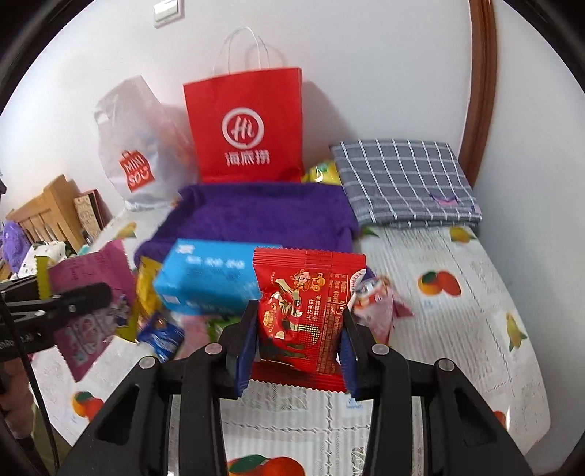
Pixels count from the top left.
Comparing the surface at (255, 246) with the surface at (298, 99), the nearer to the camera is the surface at (255, 246).
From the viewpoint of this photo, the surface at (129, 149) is thirty-five centimetres away.
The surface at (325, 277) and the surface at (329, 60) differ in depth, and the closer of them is the surface at (325, 277).
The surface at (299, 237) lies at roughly thirty-seven centimetres from the camera.
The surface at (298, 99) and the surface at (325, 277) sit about thirty-eight centimetres from each other.
